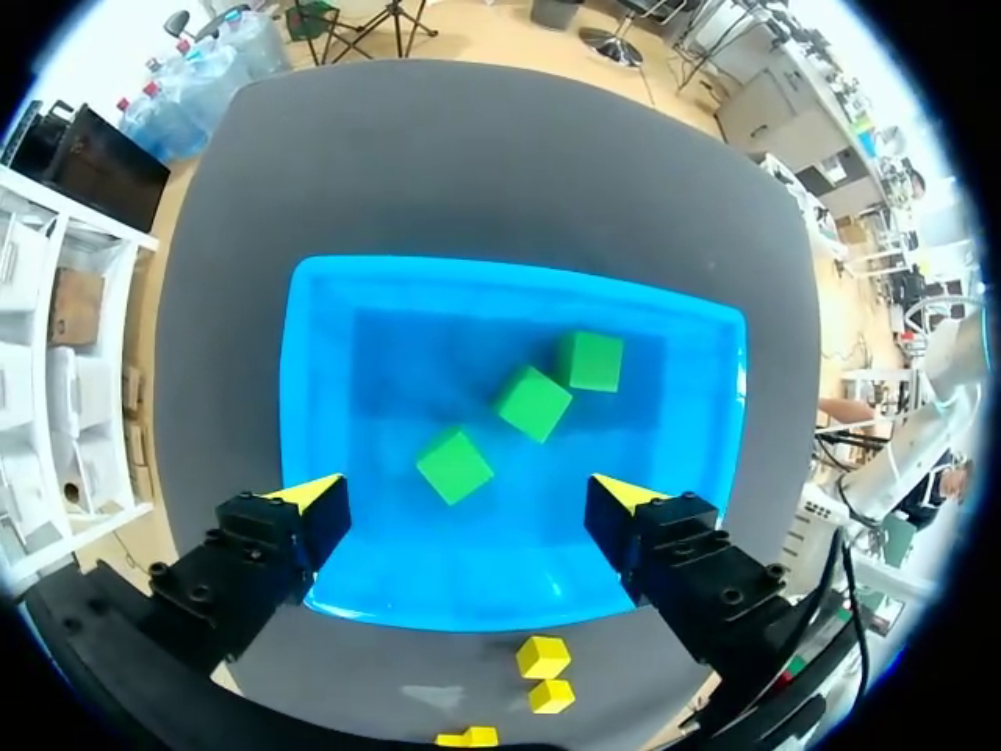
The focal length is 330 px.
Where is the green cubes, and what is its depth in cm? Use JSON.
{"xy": [532, 401], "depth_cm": 16.4}
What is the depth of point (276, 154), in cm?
18.8
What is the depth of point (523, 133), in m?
0.21
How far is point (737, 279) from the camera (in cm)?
22.2
